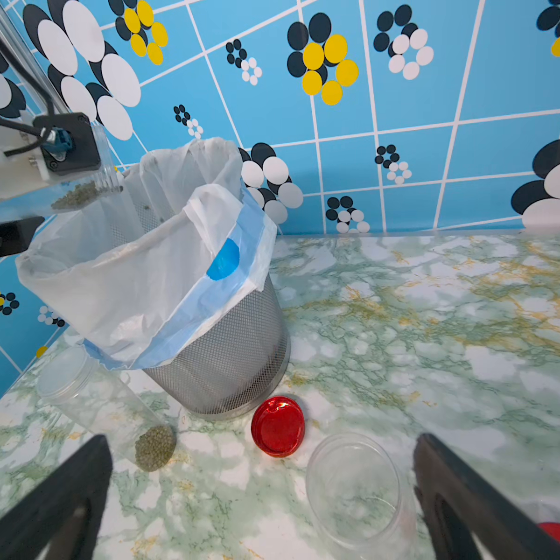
### Which way, left or right in the camera view, would the jar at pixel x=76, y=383 need to slide to close the horizontal gap with the red lid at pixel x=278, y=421?
Right.

### If this photo were rotated 90 degrees clockwise, would the jar be above or below the red lid?
Above.

